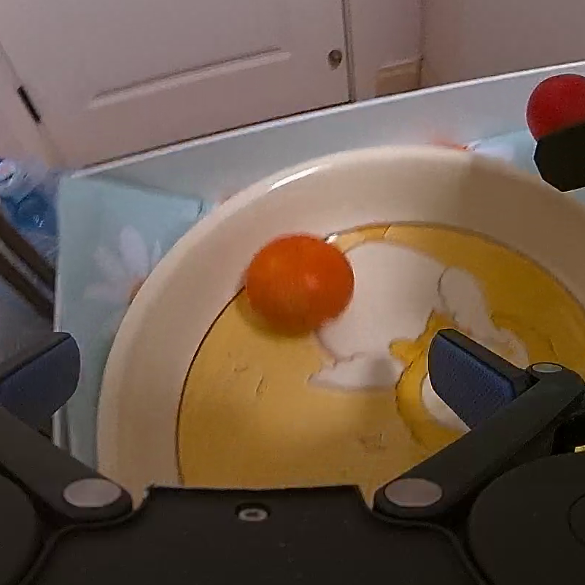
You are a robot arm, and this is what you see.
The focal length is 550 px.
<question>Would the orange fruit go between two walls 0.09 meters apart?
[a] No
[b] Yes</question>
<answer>b</answer>
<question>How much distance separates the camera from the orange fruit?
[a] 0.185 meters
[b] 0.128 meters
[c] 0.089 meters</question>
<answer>a</answer>
